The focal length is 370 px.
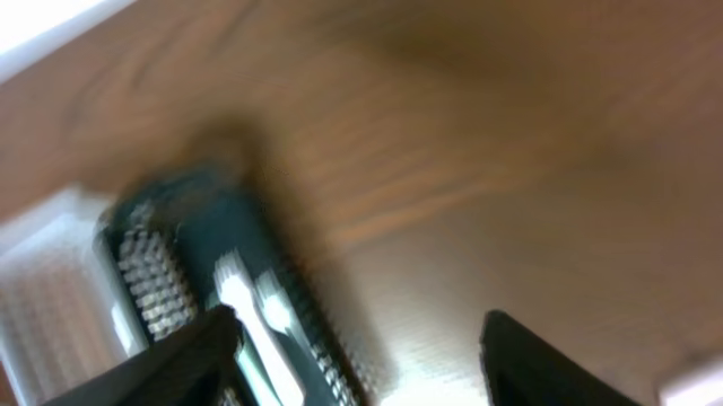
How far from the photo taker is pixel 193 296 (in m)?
0.37

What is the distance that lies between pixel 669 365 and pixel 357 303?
0.899 feet

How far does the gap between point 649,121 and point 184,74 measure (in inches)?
17.81

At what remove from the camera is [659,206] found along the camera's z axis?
31.6 cm

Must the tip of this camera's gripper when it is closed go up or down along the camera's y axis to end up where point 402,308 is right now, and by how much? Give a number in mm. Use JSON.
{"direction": "down", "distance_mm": 67}

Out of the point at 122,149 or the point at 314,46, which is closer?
the point at 314,46

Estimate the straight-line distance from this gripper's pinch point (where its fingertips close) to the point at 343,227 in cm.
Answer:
26.5

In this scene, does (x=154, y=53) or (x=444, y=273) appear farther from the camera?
(x=154, y=53)

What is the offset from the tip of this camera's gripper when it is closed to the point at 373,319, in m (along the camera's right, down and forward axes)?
(0.015, 0.079, 0.258)

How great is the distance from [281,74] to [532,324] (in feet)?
1.11

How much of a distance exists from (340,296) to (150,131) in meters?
0.27

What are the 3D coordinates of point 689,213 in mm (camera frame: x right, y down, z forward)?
(285, 11, 312)

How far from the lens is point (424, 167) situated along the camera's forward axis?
349 millimetres

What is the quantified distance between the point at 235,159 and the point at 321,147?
0.09 meters

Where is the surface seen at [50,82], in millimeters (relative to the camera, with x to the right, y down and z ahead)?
(-354, -136, 417)

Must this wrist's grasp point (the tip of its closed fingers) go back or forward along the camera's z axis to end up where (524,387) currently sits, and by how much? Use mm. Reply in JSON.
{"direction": "back", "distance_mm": 22}

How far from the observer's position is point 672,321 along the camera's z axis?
0.31 metres

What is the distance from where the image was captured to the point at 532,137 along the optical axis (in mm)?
334

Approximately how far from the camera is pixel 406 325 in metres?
0.35

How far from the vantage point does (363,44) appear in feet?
1.19

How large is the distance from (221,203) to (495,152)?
272mm

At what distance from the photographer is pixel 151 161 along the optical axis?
0.40 m

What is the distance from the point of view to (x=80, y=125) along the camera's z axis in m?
0.41

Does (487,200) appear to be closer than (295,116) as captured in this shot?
Yes

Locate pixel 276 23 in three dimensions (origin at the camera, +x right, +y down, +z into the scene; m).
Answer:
(-0.085, -0.184, 0.376)
